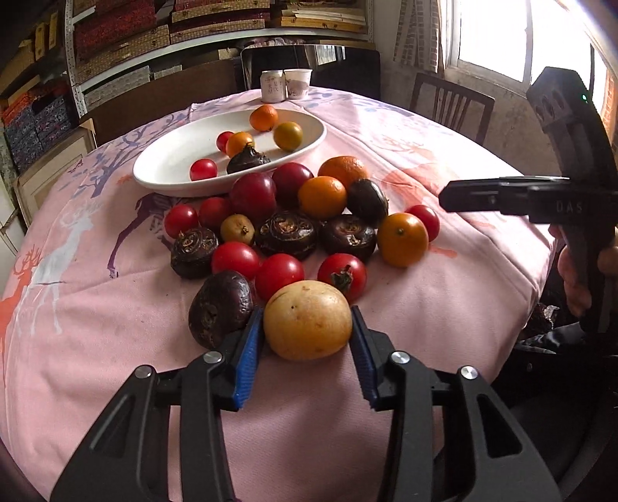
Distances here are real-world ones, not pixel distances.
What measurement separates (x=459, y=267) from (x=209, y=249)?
0.18 metres

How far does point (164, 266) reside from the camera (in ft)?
0.55

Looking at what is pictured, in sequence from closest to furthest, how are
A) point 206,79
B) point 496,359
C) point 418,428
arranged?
1. point 418,428
2. point 496,359
3. point 206,79

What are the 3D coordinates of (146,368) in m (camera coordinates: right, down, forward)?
(-0.057, 0.041, 0.064)

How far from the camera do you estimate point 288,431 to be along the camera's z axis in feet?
0.28

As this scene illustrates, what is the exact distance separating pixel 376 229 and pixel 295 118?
25.9 cm

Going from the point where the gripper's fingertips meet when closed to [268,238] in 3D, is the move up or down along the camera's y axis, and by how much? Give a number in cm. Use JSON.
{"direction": "up", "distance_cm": 4.5}

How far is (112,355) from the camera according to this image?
0.11m

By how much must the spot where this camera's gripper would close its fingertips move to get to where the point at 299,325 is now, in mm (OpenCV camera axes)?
(-2, -5, -34)

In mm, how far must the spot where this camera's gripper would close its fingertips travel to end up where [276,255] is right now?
41

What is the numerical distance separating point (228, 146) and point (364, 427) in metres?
0.29

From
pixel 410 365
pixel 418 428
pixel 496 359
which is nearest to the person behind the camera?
pixel 418 428

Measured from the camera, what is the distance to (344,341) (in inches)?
4.01

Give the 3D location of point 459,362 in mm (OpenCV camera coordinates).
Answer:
(85, 60, 101)

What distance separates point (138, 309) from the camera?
0.14 m

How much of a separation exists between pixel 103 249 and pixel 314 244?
0.720 feet

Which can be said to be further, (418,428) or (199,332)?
(199,332)

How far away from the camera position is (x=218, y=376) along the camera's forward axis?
70mm

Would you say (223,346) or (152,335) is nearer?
(223,346)

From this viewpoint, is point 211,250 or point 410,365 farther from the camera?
point 211,250

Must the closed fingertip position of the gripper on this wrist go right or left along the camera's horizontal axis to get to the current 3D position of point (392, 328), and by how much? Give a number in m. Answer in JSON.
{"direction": "right", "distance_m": 0.050}

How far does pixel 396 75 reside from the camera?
1.22m

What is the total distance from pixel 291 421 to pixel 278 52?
3.21 meters

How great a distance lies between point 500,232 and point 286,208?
0.21 m

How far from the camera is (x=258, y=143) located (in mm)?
305

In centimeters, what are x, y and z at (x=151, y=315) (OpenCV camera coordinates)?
(-10.8, 4.3, 13.7)

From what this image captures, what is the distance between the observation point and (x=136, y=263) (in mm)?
170
